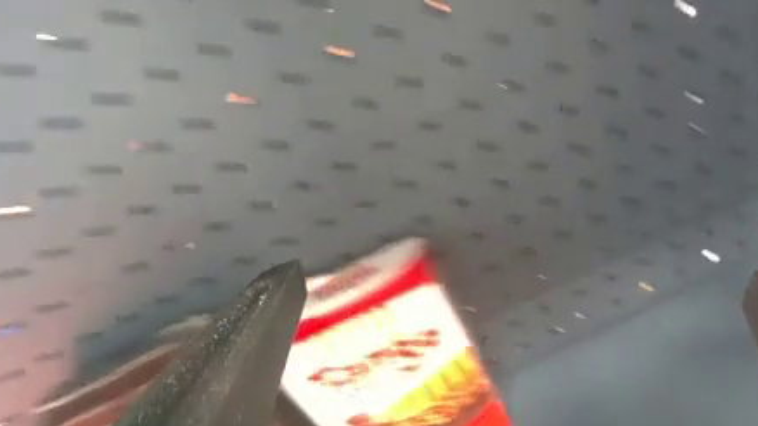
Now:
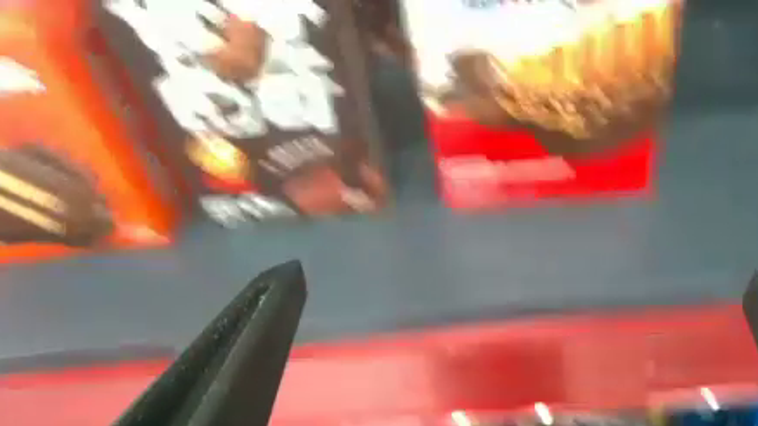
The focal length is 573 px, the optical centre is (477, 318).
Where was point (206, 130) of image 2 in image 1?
out of view
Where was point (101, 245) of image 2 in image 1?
out of view
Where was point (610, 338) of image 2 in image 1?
out of view
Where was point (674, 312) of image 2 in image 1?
out of view
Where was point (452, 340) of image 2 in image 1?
out of view
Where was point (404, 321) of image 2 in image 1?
out of view
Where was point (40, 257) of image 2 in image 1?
out of view
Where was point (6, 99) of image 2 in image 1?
out of view
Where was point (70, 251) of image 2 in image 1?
out of view
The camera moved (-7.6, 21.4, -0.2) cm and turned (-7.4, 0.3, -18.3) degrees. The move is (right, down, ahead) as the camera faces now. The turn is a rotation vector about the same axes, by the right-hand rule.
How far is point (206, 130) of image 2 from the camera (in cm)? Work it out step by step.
Same point in image 1: out of view, so can't triangulate
Depth by eye ≈ 22.6 cm
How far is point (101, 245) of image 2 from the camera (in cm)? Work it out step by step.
Same point in image 1: out of view, so can't triangulate
Depth by eye ≈ 26.8 cm
